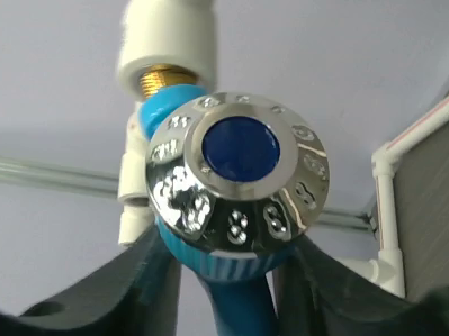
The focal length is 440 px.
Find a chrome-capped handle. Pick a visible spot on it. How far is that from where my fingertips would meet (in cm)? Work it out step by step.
Where the fingertips would meet: at (227, 218), depth ≈ 14.9 cm
Chrome-capped handle: at (238, 166), depth ≈ 9.7 cm
Ahead = object depth - fingertip depth = 9.7 - 14.9 = -5.2 cm
Right of the fingertips ≈ 0.3 cm
Down from the fingertips ≈ -1.8 cm
Total distance = √(ahead² + right² + down²) = √((-5.2)² + 0.3² + (-1.8)²) = 5.5 cm
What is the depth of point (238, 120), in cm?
10.2
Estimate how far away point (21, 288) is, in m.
0.57
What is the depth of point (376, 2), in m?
0.56
